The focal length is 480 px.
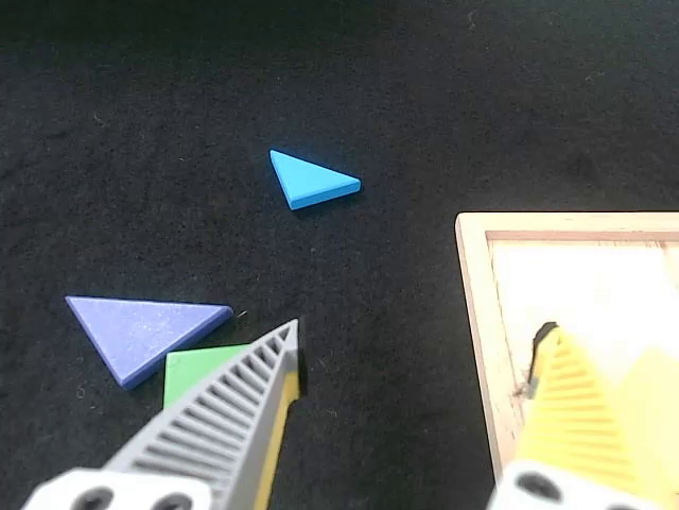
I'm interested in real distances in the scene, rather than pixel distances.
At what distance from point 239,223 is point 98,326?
0.07m

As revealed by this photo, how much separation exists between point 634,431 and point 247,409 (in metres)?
0.07

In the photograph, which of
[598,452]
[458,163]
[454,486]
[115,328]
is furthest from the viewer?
[458,163]

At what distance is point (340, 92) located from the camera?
263mm

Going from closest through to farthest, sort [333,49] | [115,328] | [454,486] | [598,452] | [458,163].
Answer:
[598,452], [454,486], [115,328], [458,163], [333,49]

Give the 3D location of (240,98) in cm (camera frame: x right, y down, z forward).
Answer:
(-4.8, -8.2, 26.2)

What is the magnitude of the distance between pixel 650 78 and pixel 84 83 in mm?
315

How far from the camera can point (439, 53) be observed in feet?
0.92

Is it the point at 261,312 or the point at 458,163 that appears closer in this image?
the point at 261,312

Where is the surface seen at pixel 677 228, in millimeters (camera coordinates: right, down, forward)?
(151, -9, 208)

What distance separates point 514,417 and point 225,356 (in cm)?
10.3

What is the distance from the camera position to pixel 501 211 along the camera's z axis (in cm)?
22.0

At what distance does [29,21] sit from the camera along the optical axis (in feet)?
0.99

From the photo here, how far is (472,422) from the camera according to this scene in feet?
0.56

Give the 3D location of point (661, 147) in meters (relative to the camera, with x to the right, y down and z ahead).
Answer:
(0.166, -0.051, 0.241)

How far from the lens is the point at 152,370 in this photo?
0.577ft

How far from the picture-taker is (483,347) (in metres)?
0.18

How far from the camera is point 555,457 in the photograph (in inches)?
3.43

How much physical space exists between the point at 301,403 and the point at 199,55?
209 mm

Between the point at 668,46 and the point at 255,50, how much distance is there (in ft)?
0.80

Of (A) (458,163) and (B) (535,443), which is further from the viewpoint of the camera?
(A) (458,163)

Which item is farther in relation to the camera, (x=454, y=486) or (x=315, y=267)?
(x=315, y=267)

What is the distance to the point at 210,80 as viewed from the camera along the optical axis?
270mm
